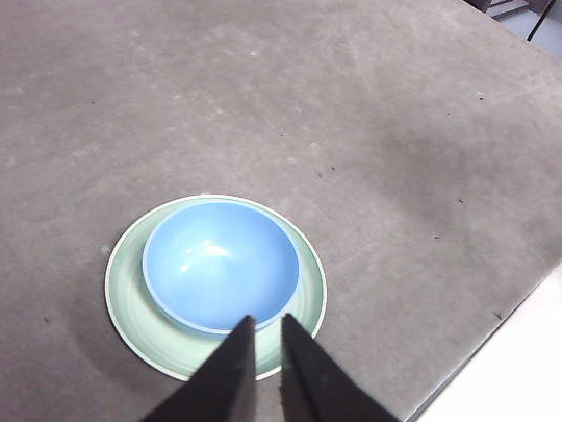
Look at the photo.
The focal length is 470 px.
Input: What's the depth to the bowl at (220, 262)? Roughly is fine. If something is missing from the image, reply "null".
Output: Seen from the camera, the bowl at (220, 262) lies at a depth of 46 centimetres.
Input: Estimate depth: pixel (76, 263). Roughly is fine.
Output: The range from the camera to pixel (76, 263) is 44 centimetres.
